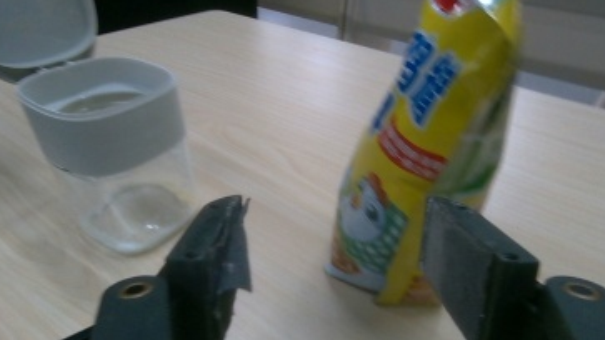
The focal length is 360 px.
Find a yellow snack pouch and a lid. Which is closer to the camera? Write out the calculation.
Yellow snack pouch: pixel (429, 149), depth ≈ 13.8 cm
Lid: pixel (20, 34), depth ≈ 21.6 cm
Compare the depths: 13.8 < 21.6
Closer to the camera: yellow snack pouch
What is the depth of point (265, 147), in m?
0.351
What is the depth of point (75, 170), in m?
0.196
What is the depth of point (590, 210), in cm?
29.6
